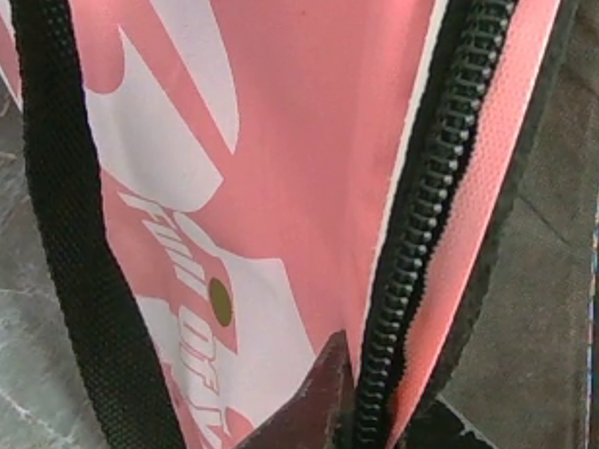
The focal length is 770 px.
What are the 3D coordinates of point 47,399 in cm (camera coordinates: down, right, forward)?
(5.2, -7.4, 23.3)

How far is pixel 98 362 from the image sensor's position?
23.5 centimetres

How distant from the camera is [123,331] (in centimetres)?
23.4

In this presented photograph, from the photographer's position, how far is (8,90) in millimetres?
223

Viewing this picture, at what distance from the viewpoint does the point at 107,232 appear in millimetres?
231

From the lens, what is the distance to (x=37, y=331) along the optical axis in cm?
23.0

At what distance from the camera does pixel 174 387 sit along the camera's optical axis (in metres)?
0.24

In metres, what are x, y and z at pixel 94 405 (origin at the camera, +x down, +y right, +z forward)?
(0.056, -0.062, 0.239)

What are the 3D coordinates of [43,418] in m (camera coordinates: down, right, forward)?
(0.058, -0.075, 0.232)

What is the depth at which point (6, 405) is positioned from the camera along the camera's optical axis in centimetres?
22.4

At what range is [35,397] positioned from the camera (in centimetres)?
23.0

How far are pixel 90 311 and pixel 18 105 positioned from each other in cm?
6.2

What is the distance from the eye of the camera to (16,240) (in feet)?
0.74
